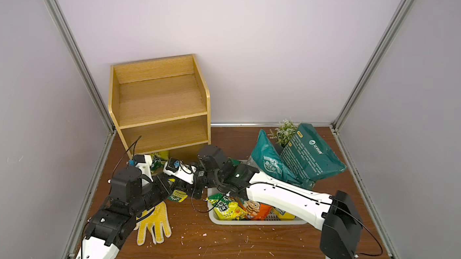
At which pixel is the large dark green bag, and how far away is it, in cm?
(308, 157), 77.5 cm
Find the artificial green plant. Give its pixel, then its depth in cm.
(283, 134), 96.4 cm
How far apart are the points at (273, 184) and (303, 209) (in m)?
0.085
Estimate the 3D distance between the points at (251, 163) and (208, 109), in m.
0.242
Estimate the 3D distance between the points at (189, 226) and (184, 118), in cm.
41.0
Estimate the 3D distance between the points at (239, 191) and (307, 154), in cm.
32.5
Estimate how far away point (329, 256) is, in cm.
50.7
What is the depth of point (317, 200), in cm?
49.2
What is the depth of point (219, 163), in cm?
60.0
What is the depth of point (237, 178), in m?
0.589
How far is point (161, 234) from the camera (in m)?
0.877
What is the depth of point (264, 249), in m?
0.848
